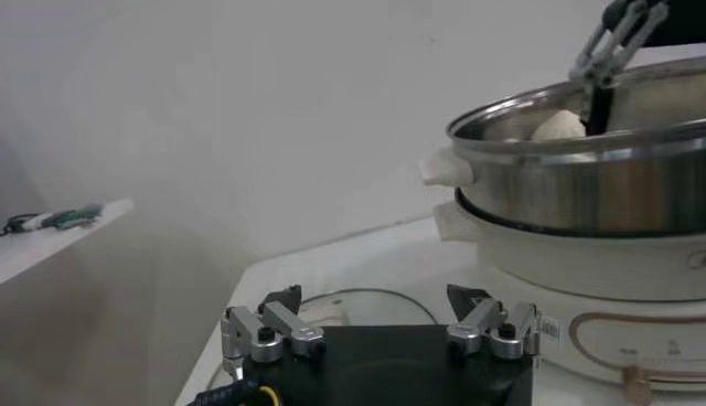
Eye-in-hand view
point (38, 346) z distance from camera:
76.9 centimeters.
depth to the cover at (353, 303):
51.1 centimeters.
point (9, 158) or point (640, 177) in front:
Point (640, 177).
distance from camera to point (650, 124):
41.5 centimeters.
